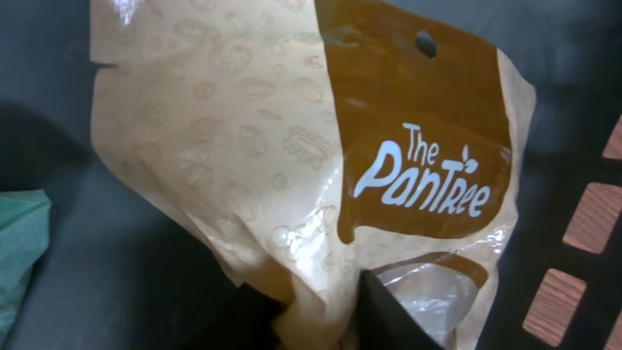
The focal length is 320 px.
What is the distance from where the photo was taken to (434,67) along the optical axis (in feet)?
0.350

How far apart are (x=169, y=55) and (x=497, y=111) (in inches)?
4.31

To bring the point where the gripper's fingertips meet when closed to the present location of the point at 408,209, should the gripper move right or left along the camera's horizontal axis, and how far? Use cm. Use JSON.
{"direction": "right", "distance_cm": 3.0}

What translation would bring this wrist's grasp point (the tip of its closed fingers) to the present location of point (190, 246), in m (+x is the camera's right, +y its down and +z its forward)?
(-0.036, -0.012, 0.000)

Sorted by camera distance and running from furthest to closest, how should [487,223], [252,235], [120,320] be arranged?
1. [487,223]
2. [120,320]
3. [252,235]

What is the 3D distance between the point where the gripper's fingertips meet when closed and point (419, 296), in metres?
0.036

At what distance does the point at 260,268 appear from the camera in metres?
0.073

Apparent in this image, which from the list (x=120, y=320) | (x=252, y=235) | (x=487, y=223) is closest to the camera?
(x=252, y=235)

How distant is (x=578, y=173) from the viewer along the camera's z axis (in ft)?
0.396

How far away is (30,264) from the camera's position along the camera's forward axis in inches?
2.91

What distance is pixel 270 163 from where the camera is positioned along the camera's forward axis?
0.073 m

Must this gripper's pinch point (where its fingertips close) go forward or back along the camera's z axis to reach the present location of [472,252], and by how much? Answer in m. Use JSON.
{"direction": "forward", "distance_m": 0.019}

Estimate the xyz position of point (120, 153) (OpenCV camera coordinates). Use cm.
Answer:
(-4.8, -0.6, 7.7)

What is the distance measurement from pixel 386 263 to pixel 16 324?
0.103m

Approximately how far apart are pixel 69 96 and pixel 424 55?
0.350 ft

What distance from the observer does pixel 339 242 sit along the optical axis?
78mm

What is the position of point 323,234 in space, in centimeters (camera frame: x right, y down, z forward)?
(0.2, 1.4, 7.5)

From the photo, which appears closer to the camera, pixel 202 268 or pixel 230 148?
pixel 230 148

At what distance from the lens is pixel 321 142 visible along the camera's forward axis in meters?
0.077

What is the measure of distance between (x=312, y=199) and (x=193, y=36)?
50 mm

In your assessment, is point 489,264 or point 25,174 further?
point 489,264

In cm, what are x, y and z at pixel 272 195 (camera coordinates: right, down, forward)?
(-0.9, 0.5, 7.3)

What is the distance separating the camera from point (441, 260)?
0.107 m

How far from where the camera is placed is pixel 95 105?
0.081 meters

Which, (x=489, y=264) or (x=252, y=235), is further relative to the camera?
(x=489, y=264)

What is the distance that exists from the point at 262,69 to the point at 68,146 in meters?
0.056

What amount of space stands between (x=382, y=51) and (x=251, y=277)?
0.076m
